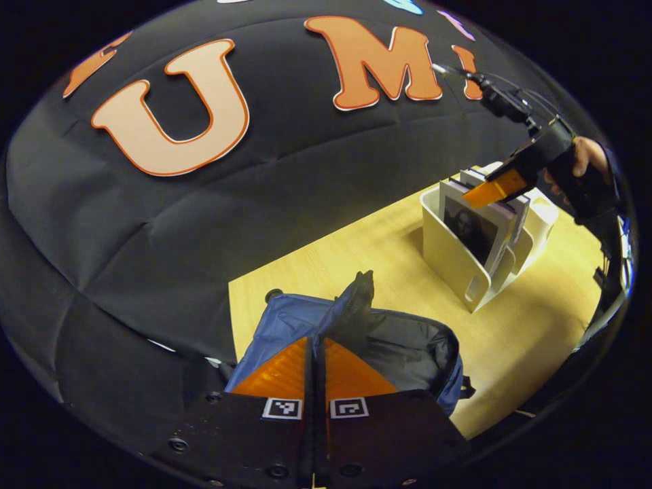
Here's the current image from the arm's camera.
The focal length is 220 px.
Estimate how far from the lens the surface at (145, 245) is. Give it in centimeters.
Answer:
41.7 centimeters
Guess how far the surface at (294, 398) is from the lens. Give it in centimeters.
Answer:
7.0 centimeters
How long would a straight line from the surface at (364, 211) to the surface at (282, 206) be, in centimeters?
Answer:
28.1 centimeters
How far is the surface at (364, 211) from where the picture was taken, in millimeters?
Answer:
696 millimeters
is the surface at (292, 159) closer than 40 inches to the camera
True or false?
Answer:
True
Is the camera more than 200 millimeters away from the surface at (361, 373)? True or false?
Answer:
False
